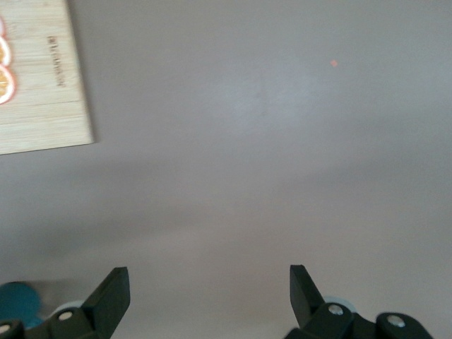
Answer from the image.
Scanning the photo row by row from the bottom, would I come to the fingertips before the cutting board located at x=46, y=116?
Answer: Yes.
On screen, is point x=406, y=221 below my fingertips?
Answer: No.
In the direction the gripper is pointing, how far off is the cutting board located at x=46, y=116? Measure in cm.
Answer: 24.7 cm more.
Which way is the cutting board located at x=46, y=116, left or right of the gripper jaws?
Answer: That's left.
